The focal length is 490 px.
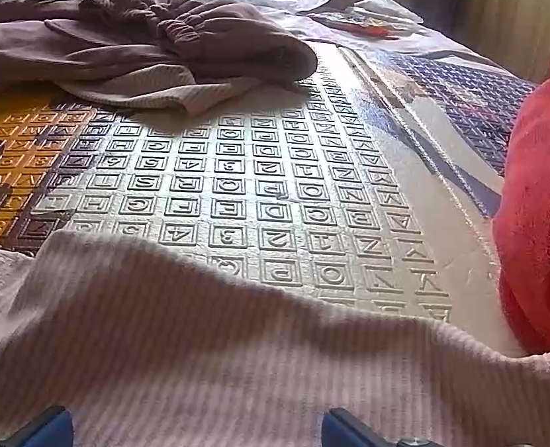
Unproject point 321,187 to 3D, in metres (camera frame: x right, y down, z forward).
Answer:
(0.029, -0.022, 0.306)

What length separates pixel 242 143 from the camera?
34.8 centimetres

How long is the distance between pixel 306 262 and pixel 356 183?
9.4 centimetres

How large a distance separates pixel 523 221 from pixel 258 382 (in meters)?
0.13

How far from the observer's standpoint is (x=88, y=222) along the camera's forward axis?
0.822 ft

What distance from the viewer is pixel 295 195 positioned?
11.62 inches

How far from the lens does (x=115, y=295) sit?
0.18 m

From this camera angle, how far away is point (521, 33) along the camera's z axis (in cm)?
136.1

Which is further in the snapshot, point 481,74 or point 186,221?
point 481,74

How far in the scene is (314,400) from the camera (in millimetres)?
172

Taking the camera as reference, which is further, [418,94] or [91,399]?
[418,94]

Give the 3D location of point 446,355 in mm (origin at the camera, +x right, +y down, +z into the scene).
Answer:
(67, 48, 178)

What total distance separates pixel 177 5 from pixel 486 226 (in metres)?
0.39

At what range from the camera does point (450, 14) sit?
174.8cm

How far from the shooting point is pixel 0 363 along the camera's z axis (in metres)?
0.15

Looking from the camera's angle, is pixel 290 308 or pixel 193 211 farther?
pixel 193 211

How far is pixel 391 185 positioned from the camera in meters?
0.32

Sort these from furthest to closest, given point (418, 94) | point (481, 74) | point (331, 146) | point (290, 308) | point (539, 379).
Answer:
point (481, 74)
point (418, 94)
point (331, 146)
point (290, 308)
point (539, 379)

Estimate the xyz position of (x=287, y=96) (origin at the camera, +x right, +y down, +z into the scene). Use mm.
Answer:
(14, -116, 445)

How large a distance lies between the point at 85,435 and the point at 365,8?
1.21 m

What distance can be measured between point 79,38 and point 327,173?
0.29 metres

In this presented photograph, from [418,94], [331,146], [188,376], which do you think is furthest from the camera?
[418,94]

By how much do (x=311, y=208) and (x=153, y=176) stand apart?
9.7cm
